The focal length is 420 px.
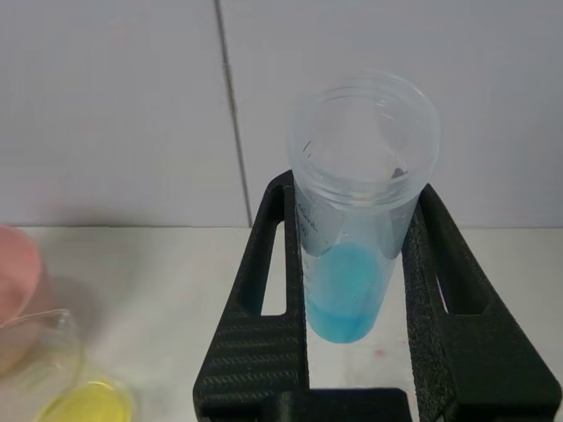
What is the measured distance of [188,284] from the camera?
0.44m

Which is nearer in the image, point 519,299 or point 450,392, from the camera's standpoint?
point 450,392

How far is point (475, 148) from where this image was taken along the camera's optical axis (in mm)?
378

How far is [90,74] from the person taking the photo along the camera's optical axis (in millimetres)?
351

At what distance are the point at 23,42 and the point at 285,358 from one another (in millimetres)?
363

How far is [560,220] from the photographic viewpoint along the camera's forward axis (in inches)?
17.46

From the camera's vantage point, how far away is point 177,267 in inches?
18.00

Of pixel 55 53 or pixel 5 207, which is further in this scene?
pixel 5 207

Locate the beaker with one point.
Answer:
(50, 373)

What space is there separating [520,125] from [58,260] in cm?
48.0

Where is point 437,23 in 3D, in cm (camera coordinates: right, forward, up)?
(11.5, 29.7, 13.8)

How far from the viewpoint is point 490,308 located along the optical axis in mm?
75

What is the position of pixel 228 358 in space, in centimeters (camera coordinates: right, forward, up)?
(-0.9, 7.3, -2.5)

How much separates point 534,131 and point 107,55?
1.208ft

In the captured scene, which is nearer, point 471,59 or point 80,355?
point 471,59

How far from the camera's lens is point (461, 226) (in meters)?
0.46

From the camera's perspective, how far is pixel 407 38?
0.31 meters

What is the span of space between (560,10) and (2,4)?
0.40 meters
